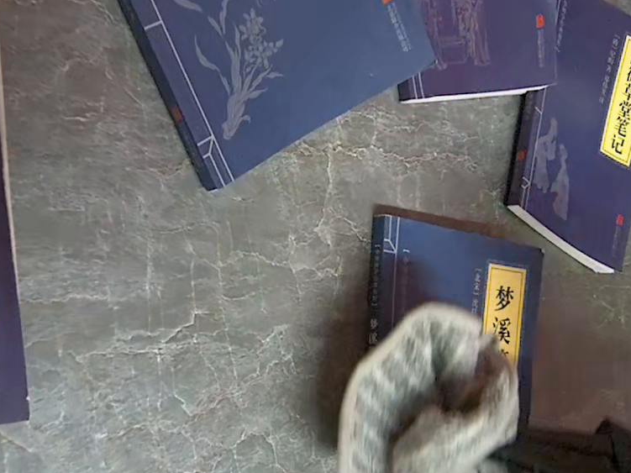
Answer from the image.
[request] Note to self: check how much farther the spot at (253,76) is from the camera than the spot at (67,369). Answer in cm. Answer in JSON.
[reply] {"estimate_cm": 5.0}
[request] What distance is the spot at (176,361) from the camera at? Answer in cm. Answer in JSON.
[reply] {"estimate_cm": 23.9}
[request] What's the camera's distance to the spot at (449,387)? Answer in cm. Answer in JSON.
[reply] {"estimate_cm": 29.5}
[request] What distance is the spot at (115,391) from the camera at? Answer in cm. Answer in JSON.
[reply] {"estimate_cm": 22.0}
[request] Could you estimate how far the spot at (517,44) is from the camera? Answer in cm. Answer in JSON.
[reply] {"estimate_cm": 39.3}
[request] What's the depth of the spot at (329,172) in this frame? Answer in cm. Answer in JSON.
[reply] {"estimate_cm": 30.4}
